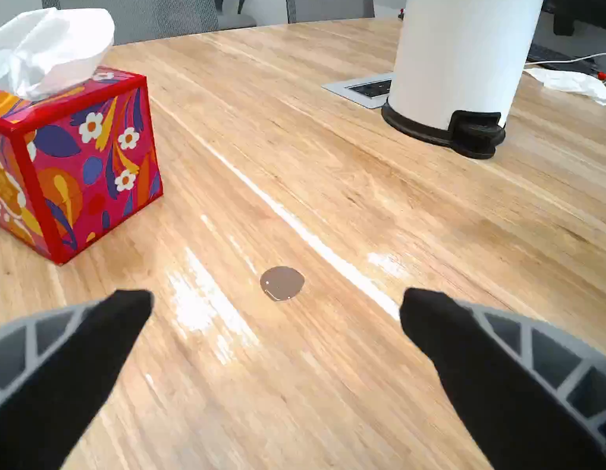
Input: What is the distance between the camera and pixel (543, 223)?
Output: Around 14.9 inches
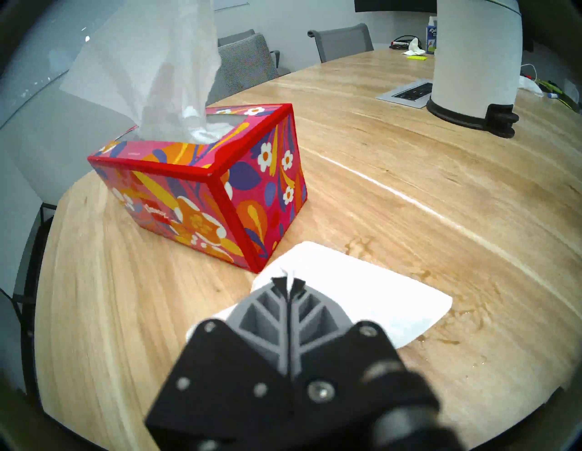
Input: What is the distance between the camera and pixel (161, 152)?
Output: Around 6.8 inches
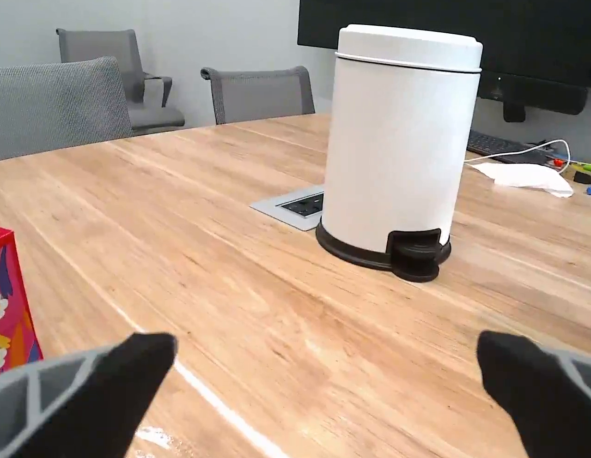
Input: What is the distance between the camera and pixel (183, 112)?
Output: Around 99.5 inches
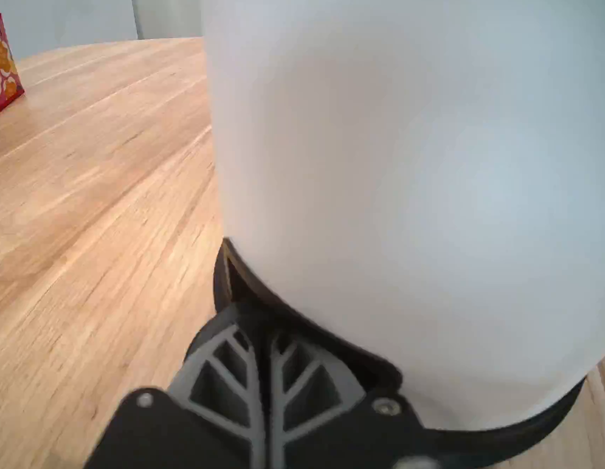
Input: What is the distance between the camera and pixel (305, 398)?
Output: Around 3.1 inches
